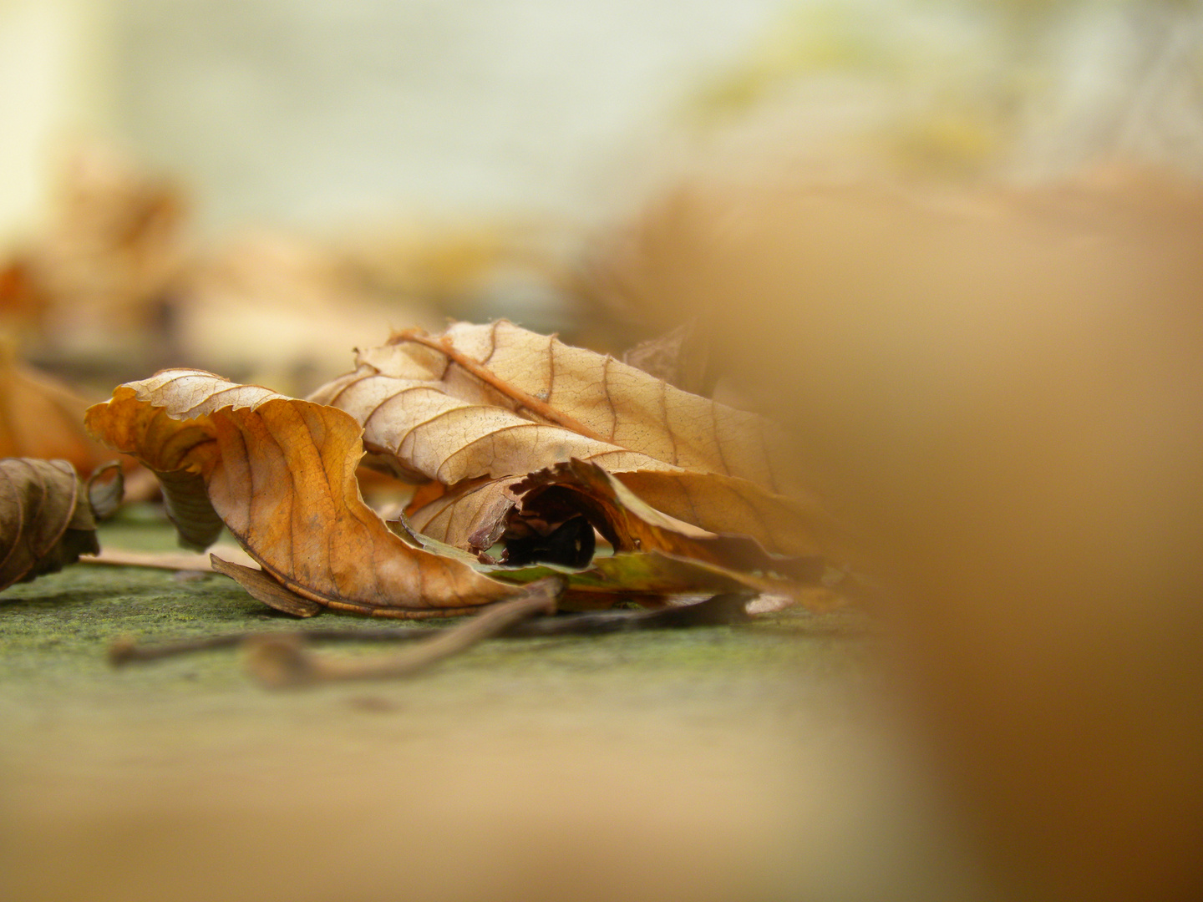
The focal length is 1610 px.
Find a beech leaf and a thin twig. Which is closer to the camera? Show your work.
Beech leaf: at (560, 421), depth ≈ 27.4 cm
Thin twig: at (527, 626), depth ≈ 21.0 cm
Depths: 21.0 < 27.4
Closer: thin twig
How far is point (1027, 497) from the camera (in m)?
0.163
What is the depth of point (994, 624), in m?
0.163
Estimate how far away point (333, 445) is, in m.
0.244
